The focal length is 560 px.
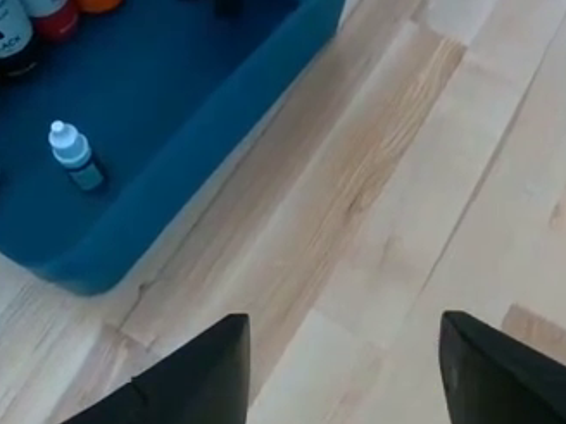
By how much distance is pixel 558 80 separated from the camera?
0.347m

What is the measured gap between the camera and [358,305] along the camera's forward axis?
0.282 m

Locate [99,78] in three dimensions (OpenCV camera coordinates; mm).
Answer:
(-112, -81, 347)

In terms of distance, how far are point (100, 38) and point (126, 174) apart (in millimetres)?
103

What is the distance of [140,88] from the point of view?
1.129ft

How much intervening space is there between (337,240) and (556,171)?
0.135 metres

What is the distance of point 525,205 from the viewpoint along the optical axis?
308mm

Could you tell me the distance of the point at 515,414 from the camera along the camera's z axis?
73 mm

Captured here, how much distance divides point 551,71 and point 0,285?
34.3 centimetres

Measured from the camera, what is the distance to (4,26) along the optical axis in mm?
311

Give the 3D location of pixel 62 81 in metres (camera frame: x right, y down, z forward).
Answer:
(-0.133, -0.078, 0.345)

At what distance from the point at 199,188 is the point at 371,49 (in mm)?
144

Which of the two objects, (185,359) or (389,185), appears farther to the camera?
(389,185)

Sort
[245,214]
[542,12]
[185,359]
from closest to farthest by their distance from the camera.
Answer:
[185,359], [245,214], [542,12]

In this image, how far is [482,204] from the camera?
0.308m

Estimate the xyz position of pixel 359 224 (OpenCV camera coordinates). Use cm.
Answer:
(4.2, 0.7, 30.2)

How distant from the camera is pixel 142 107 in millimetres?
337

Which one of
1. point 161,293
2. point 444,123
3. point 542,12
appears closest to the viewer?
point 161,293

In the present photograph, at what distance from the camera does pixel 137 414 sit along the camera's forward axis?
0.066 metres

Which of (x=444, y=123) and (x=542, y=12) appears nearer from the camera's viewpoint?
(x=444, y=123)

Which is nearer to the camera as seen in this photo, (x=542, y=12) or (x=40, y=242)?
(x=40, y=242)

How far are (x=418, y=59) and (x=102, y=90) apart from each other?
195 mm
